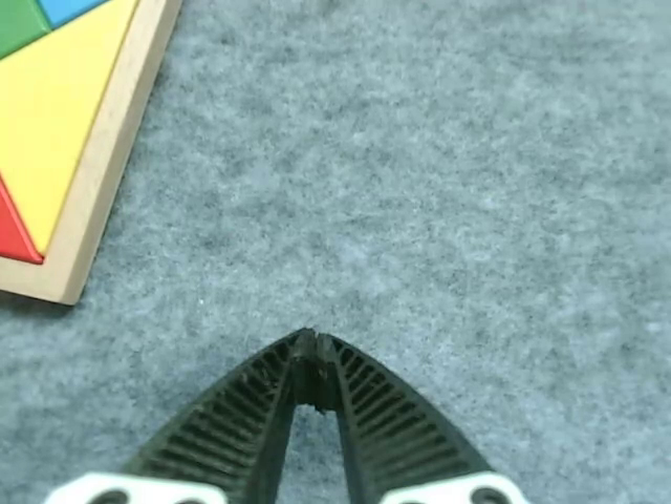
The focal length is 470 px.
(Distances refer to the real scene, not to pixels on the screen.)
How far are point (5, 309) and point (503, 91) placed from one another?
0.17 metres

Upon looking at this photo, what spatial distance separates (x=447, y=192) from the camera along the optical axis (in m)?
0.15

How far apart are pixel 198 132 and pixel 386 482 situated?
0.12 metres

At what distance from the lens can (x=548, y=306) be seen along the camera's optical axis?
0.461 ft

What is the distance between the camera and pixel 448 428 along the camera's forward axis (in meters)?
0.09

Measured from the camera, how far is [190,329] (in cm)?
14.2

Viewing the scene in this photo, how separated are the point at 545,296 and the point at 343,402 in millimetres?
76

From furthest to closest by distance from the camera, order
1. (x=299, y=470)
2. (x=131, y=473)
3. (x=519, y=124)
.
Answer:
(x=519, y=124)
(x=299, y=470)
(x=131, y=473)

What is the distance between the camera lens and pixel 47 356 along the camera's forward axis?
142mm

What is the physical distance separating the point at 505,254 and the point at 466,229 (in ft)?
0.05

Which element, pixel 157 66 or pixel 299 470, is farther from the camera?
pixel 157 66

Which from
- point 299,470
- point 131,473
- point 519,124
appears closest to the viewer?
point 131,473

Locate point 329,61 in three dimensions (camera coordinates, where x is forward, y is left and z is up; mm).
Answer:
(161, 6, 65)

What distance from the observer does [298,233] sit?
14.8 centimetres

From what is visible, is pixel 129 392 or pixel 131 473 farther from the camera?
pixel 129 392

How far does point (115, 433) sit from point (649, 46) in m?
0.21

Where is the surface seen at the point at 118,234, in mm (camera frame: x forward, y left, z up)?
(151, 73, 6)

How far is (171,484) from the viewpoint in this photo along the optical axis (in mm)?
76

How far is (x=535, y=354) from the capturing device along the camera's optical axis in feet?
0.45

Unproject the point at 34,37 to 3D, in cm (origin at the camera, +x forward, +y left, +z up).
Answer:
(15.5, 10.3, 7.1)

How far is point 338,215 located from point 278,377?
0.193 ft

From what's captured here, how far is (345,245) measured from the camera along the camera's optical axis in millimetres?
147
